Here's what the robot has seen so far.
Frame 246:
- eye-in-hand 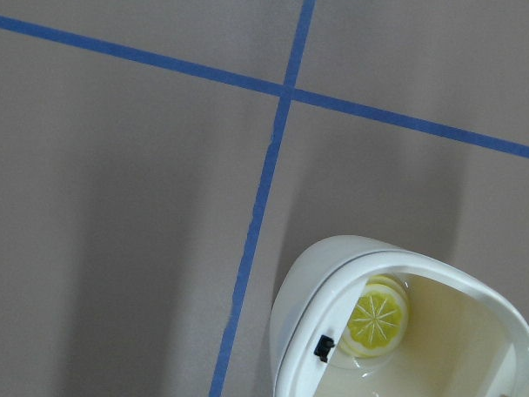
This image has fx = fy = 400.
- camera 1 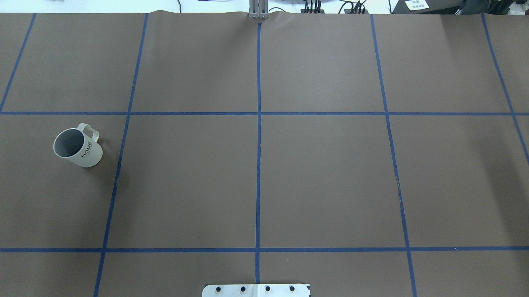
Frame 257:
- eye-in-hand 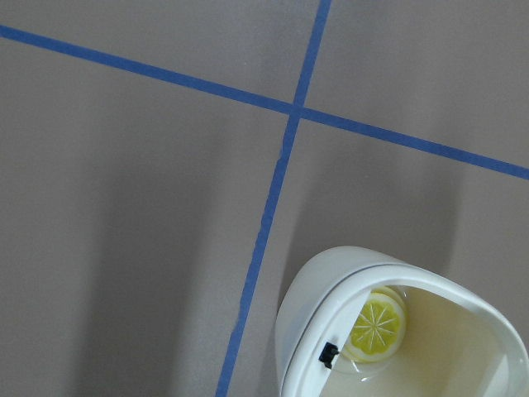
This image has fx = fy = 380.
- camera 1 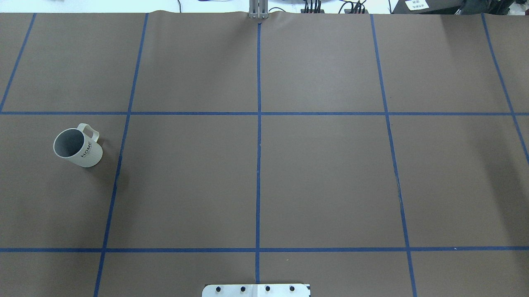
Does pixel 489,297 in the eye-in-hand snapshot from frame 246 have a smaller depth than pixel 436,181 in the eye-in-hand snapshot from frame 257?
yes
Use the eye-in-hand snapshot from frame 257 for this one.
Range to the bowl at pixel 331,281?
23.3 centimeters
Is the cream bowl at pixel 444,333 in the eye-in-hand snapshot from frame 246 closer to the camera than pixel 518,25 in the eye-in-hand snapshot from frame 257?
yes
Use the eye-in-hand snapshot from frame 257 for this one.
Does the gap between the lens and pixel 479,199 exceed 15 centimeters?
yes
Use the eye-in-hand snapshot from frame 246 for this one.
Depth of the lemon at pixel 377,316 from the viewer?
33.8 centimeters
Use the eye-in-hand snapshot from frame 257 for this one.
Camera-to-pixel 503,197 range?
35.9 centimeters
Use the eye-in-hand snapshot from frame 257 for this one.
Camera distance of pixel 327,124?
35.0 centimeters
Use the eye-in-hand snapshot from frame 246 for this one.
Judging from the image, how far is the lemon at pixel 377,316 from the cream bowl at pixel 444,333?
5.2 centimeters
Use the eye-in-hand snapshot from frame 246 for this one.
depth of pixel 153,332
34.5 centimeters
